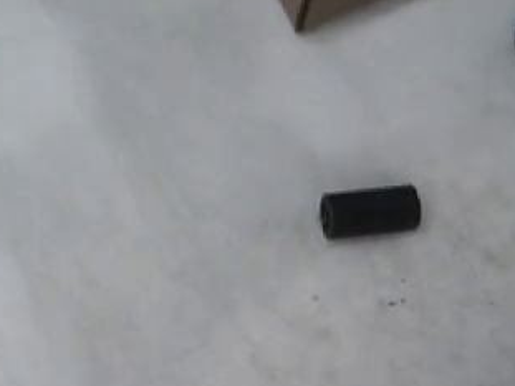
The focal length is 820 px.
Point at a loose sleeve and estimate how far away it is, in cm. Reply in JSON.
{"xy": [370, 211], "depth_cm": 30.1}
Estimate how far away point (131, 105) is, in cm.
32.6
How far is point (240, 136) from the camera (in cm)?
32.2
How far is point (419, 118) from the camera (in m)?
0.322
